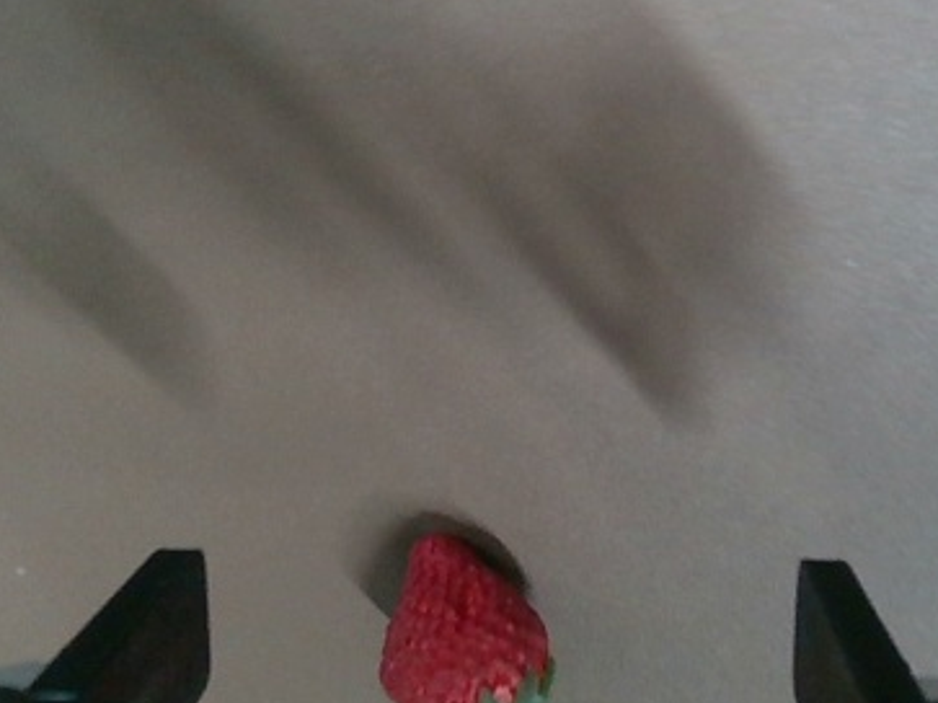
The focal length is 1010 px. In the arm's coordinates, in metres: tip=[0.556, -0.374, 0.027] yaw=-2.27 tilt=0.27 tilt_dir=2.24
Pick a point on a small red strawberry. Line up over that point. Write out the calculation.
Small red strawberry: at (463, 662)
Where the gripper would land: (521, 498)
Gap right in the image ≈ -0.011 m
Gap up in the image ≈ -0.023 m
Image right, in the arm's axes = (cos(yaw), sin(yaw)) = (cos(-2.27), sin(-2.27)) = (-0.644, -0.765)
Image up, in the arm's axes = (-sin(yaw), cos(yaw)) = (0.765, -0.644)
Move = gap right × image right + gap up × image up = -0.011 × (-0.644, -0.765) + (-0.023) × (0.765, -0.644) = (-0.011, 0.023) m
Target = tip + move = (0.556, -0.374) + (-0.011, 0.023) = (0.545, -0.351) m
Length of the move = √((-0.011)² + 0.023²) = 0.025 m
Already lined up (within 0.02 m)? 0.025 ≥ 0.02, so no
